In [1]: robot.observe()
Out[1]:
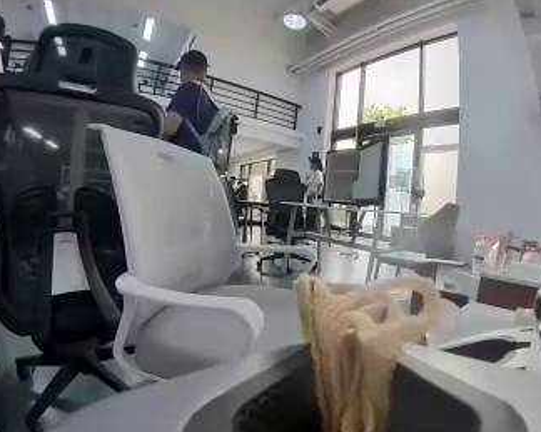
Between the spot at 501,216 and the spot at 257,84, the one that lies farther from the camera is the spot at 257,84.
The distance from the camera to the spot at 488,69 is 270 centimetres.
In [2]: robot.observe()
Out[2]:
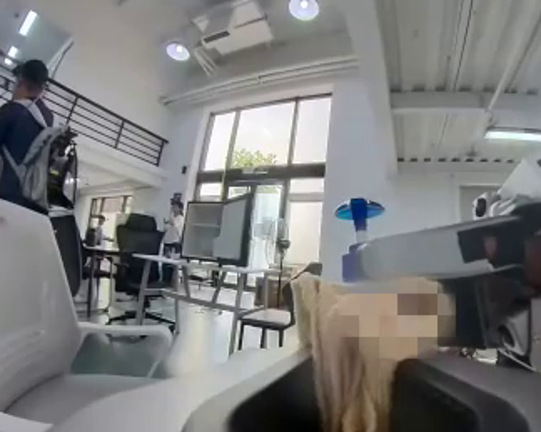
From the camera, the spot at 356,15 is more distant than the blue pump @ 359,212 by 112 centimetres.
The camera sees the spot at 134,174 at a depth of 588 centimetres.
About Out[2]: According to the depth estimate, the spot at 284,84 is 523 centimetres from the camera.
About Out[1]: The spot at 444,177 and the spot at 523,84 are 220 centimetres apart.
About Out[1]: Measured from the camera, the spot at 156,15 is 466 centimetres away.
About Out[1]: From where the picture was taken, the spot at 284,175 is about 304 centimetres away.
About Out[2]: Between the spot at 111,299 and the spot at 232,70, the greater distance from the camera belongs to the spot at 232,70.
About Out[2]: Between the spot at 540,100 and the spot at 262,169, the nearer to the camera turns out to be the spot at 540,100.
